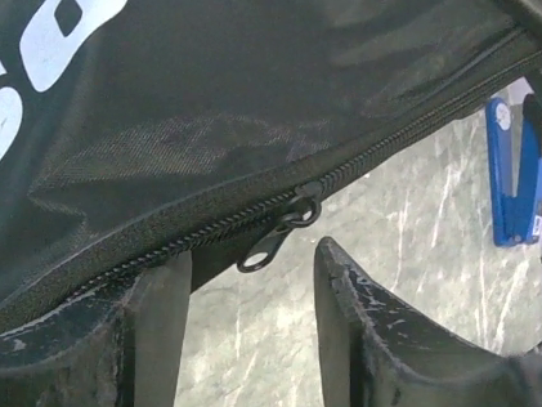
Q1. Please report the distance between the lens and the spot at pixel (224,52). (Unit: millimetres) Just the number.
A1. 159

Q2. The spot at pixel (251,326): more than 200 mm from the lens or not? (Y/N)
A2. Y.

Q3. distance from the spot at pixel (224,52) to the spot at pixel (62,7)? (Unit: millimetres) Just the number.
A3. 56

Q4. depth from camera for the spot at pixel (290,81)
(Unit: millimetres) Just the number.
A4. 158

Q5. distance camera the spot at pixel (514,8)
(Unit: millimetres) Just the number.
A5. 169

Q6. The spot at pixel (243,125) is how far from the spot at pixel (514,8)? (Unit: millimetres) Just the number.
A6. 94

